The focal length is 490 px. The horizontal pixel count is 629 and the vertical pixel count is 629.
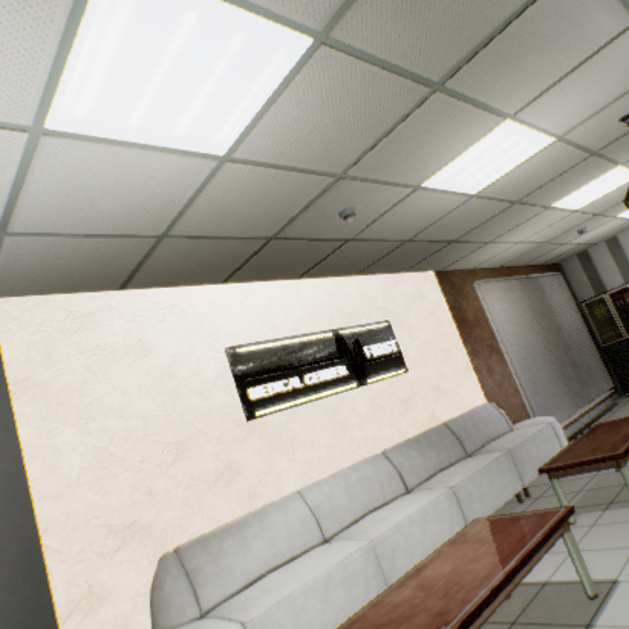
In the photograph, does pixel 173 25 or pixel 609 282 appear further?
pixel 609 282

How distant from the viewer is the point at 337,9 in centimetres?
225

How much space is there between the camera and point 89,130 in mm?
2545

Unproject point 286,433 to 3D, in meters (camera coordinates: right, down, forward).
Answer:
(-0.25, 1.20, 4.97)

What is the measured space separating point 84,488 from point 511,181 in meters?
4.79

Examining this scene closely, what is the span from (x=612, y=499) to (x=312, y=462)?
2.90m

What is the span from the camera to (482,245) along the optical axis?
23.6 feet

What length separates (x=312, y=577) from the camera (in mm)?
3567

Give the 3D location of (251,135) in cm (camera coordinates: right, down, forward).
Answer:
(-36, -106, 296)

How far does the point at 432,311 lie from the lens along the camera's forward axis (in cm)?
728

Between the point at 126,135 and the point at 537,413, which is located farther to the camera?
the point at 537,413

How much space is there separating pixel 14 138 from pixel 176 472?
9.12 ft

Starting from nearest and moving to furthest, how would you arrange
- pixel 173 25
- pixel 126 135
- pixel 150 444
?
1. pixel 173 25
2. pixel 126 135
3. pixel 150 444

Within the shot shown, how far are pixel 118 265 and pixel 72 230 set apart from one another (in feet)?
2.31

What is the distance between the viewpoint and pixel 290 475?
4.81 metres

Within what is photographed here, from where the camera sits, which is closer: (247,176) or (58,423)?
(247,176)

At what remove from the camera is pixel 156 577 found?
3.73m

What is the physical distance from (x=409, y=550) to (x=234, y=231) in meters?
3.06

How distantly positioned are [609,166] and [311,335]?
4.12 m

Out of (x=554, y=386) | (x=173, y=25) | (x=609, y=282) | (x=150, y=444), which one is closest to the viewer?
(x=173, y=25)

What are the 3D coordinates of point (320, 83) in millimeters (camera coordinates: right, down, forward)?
(46, -1270, 2692)

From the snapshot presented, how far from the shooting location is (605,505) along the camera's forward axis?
430 centimetres

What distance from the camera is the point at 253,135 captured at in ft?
9.71
